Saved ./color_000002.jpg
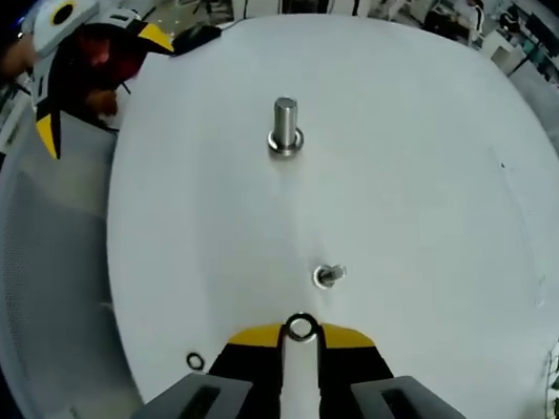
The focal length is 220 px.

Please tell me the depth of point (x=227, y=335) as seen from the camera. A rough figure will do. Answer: 17 centimetres
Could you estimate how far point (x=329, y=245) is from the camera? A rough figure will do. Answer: 19 centimetres
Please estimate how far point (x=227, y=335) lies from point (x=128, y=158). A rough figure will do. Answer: 25 centimetres
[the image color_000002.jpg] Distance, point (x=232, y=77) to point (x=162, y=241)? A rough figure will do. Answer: 24 centimetres
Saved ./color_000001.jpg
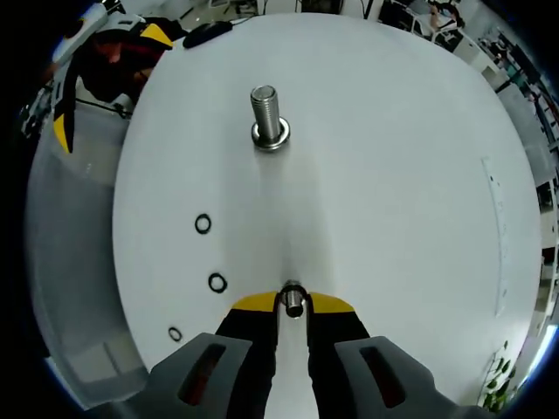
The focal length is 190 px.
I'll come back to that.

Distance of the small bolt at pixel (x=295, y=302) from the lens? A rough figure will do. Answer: 11 centimetres
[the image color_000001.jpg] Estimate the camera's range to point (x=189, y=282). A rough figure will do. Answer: 15 centimetres
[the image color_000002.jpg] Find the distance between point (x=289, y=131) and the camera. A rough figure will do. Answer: 19 centimetres
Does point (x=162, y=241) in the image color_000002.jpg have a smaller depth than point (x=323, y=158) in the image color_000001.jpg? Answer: no
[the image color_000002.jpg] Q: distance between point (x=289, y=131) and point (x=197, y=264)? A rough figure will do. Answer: 15 centimetres
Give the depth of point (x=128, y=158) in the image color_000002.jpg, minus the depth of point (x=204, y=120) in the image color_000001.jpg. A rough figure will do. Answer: 6 centimetres
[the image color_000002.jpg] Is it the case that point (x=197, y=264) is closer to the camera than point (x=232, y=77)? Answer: yes
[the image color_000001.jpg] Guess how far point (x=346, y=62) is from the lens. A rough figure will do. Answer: 20 centimetres
